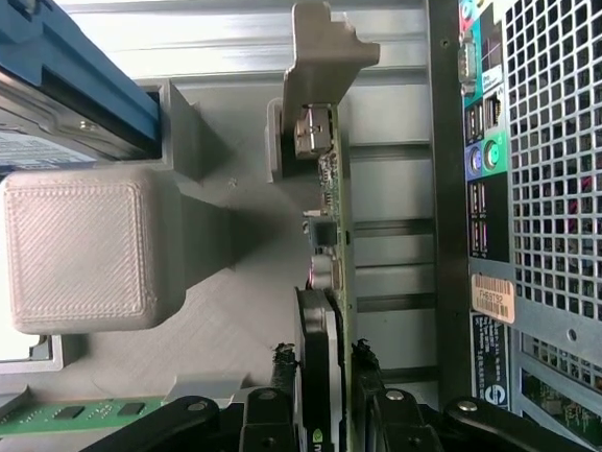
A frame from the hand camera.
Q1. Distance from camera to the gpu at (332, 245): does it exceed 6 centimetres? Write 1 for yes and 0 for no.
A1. 1

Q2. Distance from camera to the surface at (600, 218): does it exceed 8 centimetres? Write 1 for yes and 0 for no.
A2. 1

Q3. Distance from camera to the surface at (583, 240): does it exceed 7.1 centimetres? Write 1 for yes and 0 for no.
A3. 1

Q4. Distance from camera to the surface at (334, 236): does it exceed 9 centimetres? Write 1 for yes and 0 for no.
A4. 1

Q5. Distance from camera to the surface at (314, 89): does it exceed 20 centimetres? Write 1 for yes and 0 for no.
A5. 0

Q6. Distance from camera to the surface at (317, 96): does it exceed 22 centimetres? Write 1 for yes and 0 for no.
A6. 0

